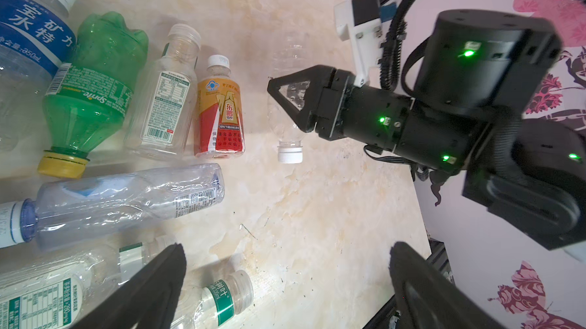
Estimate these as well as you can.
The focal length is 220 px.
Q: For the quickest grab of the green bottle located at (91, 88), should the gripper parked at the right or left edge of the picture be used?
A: left
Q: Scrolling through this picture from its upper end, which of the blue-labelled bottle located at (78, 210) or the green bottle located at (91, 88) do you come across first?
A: the green bottle
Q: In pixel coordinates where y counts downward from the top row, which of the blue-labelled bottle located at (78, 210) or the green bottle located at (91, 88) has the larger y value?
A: the blue-labelled bottle
